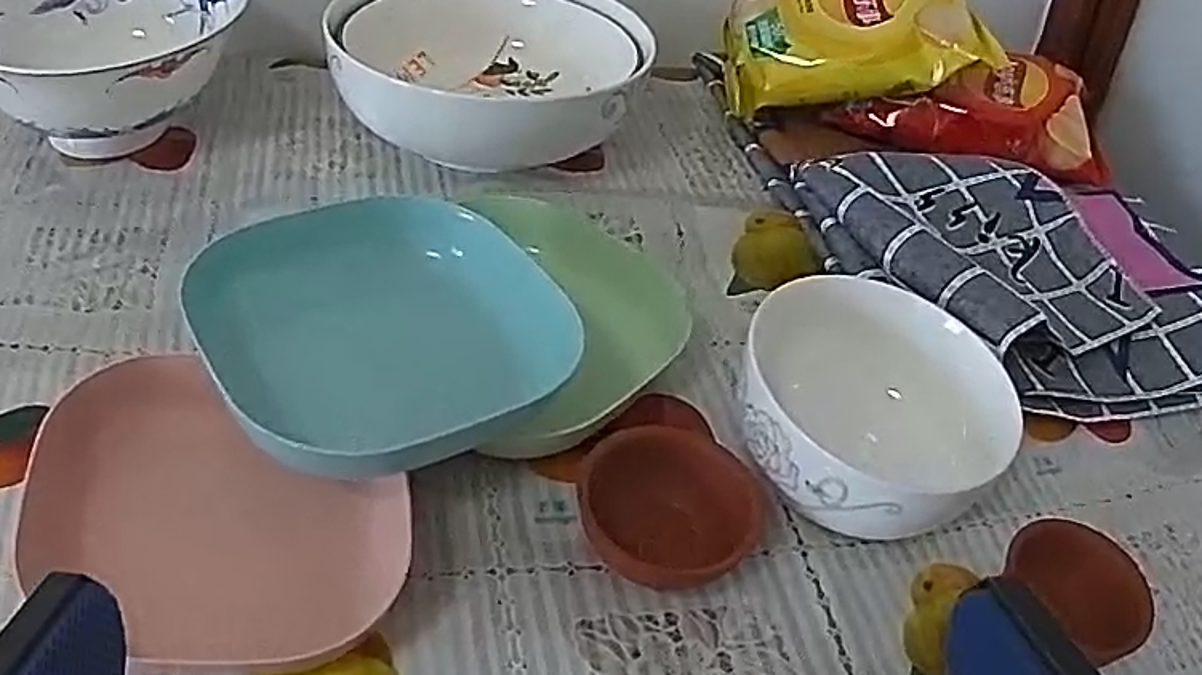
- the blue plate at (380, 335) how wide
- approximately 13.7 centimetres
- depth from camera for the blue plate at (380, 335)
- approximately 38.9 centimetres
- Please determine how far apart the pink plate at (237, 565) and the blue plate at (380, 335) are.
- approximately 10.8 centimetres
